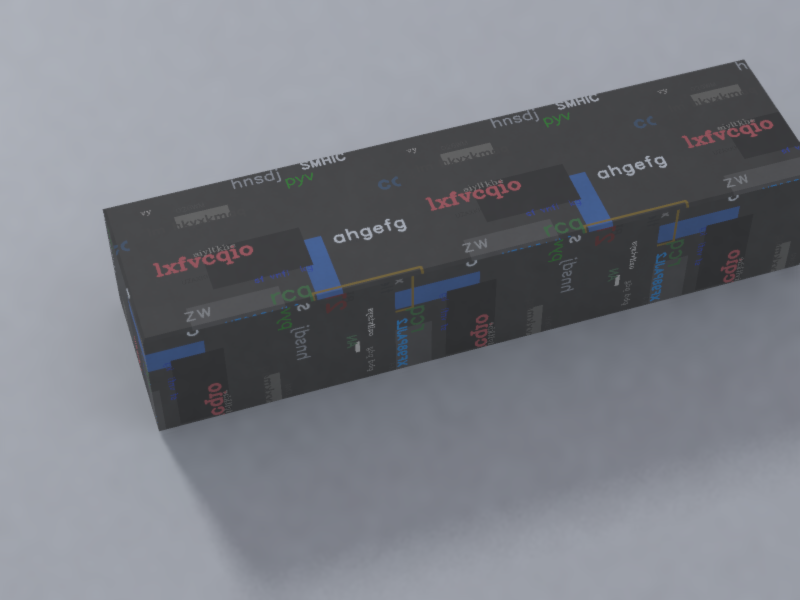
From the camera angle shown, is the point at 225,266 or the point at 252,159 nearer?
the point at 225,266

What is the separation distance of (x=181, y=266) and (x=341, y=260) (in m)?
0.040

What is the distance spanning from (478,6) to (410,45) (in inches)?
1.11

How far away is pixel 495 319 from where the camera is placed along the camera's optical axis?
18.39 inches

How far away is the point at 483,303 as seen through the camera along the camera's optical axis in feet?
1.511

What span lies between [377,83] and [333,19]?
33 mm

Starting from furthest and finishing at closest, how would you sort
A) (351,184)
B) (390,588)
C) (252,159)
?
1. (252,159)
2. (351,184)
3. (390,588)

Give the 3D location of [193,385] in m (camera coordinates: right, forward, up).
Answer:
(-0.052, 0.448, -0.021)

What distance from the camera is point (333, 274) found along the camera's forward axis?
44.3 cm

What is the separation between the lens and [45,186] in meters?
0.515

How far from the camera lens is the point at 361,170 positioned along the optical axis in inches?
18.37

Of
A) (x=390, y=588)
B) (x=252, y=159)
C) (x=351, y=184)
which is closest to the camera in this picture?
(x=390, y=588)

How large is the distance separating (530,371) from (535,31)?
0.441ft

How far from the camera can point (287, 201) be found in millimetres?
459

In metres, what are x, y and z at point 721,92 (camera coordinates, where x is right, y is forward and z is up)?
(0.087, 0.485, 0.056)

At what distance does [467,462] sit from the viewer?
45.1 cm

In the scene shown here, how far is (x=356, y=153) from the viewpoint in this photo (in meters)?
0.471

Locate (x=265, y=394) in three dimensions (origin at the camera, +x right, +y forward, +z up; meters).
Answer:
(-0.034, 0.460, -0.024)

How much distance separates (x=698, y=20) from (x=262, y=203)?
175 millimetres

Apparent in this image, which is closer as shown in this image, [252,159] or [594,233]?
[594,233]

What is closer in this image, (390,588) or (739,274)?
(390,588)

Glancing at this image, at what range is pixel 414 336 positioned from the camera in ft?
1.515

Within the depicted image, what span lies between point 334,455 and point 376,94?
0.133m
